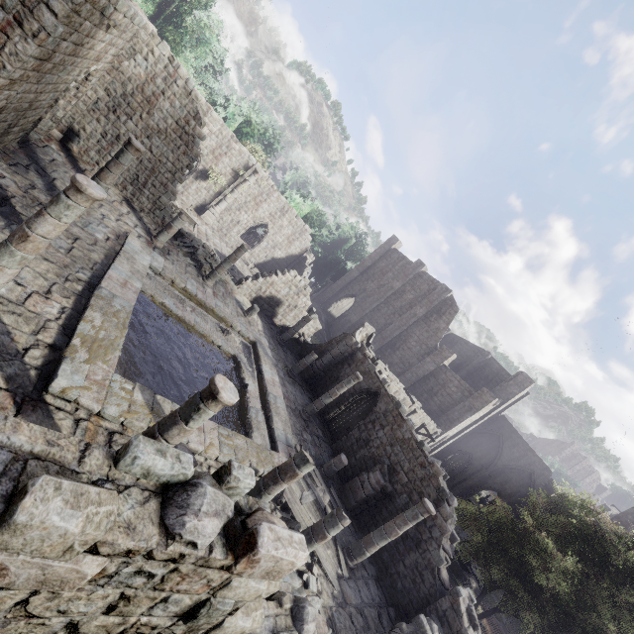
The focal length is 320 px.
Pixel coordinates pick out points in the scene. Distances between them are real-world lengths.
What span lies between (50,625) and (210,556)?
3.95 feet

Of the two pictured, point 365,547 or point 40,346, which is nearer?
point 40,346

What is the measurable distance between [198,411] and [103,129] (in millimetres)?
17571

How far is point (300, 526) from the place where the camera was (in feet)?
34.0

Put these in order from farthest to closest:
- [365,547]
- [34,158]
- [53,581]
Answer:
1. [34,158]
2. [365,547]
3. [53,581]

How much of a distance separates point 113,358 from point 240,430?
19.0 ft

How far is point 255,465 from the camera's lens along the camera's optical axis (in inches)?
433

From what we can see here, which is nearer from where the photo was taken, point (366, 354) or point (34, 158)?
point (34, 158)

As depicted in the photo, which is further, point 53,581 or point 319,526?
point 319,526

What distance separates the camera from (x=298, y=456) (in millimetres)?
7820

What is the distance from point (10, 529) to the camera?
1588 mm

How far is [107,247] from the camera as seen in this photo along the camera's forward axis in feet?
42.7

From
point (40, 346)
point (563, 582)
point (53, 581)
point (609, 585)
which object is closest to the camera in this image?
point (53, 581)

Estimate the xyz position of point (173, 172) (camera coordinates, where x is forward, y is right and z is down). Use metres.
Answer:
(17.91, -8.09, -8.14)

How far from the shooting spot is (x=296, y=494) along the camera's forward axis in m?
11.8

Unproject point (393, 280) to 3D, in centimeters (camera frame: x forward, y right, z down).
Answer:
(3516, 851, -401)

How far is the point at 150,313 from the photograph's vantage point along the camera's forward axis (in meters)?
12.8

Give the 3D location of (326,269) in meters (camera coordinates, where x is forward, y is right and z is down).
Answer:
(41.81, 1.24, -6.21)

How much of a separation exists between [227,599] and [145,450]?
6.08 feet

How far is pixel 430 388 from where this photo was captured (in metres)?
29.3

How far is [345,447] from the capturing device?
705 inches

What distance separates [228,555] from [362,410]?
17.3 metres

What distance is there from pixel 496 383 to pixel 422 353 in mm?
11239
